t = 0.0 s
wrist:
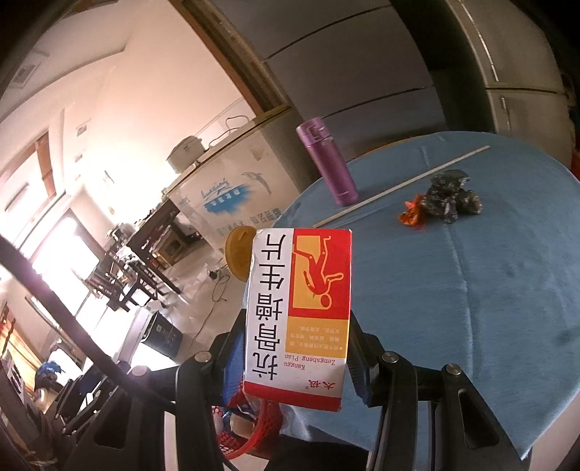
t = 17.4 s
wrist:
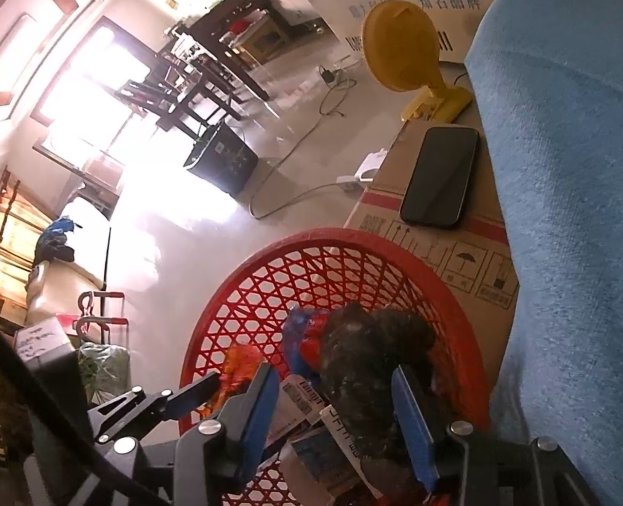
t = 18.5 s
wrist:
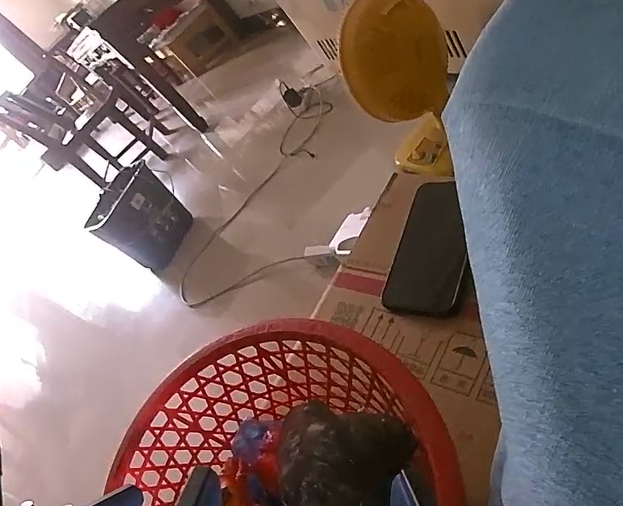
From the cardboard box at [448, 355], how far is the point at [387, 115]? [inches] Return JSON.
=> {"value_in": 28.1}
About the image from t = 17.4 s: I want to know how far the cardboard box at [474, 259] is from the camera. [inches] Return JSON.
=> {"value_in": 8.9}
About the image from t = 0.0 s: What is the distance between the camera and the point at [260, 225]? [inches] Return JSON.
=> {"value_in": 58.1}
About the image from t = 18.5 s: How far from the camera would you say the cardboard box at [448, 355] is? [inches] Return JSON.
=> {"value_in": 11.8}
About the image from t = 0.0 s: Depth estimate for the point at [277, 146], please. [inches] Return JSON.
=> {"value_in": 41.6}
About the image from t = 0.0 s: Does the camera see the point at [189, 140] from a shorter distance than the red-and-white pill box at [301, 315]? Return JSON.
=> {"value": false}
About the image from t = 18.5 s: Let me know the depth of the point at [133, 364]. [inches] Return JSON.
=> {"value_in": 50.6}
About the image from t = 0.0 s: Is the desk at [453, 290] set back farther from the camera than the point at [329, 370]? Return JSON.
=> {"value": true}
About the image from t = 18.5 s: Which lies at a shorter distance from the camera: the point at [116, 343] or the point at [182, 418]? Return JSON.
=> {"value": "point at [182, 418]"}
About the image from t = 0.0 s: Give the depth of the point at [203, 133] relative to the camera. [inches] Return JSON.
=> {"value_in": 68.2}
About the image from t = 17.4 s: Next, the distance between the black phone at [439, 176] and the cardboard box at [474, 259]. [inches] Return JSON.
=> {"value_in": 3.8}
